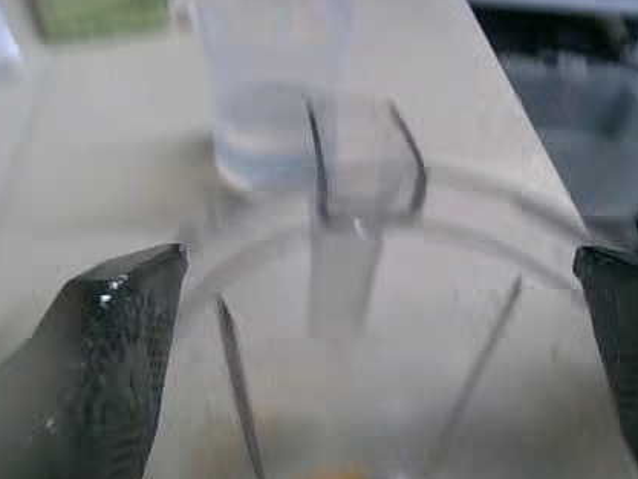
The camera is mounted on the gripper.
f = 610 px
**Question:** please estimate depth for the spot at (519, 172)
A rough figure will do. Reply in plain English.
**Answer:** Looking through the camera, the spot at (519, 172) is about 424 mm away.

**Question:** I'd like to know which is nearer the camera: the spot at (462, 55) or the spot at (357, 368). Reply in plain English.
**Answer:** For the spot at (462, 55) versus the spot at (357, 368), closer to the camera is the spot at (357, 368).

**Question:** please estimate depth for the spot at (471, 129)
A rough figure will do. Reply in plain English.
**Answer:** From the lens, the spot at (471, 129) is about 458 mm away.

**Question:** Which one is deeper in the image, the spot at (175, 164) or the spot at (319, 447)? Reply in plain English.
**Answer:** Between the spot at (319, 447) and the spot at (175, 164), the greater distance from the camera belongs to the spot at (175, 164).

